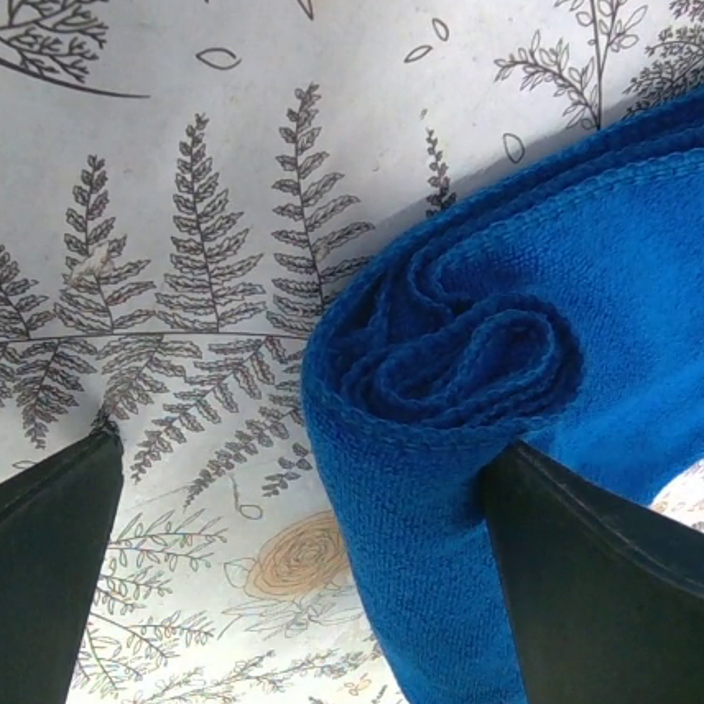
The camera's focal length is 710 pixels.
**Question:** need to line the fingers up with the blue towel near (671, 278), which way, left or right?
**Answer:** right

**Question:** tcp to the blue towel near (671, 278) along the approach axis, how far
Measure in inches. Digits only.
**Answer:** 1.8

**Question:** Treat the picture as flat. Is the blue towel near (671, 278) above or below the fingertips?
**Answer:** above

